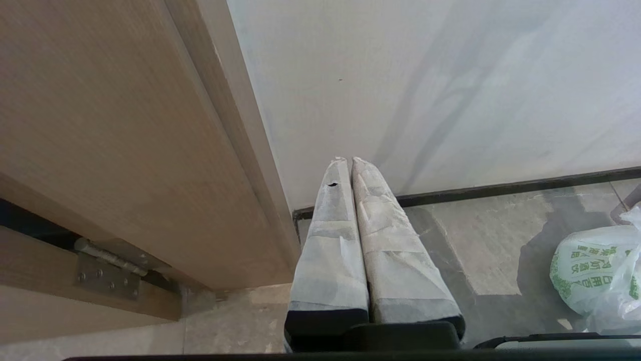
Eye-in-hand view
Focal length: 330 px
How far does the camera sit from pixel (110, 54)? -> 18.3cm
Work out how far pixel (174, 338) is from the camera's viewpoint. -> 68.2cm
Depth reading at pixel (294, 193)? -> 70.4cm
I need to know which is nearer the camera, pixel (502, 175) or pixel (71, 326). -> pixel (71, 326)
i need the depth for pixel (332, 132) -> 53.2cm
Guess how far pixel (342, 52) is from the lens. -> 39.4cm
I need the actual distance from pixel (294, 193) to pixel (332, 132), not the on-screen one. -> 21.4cm
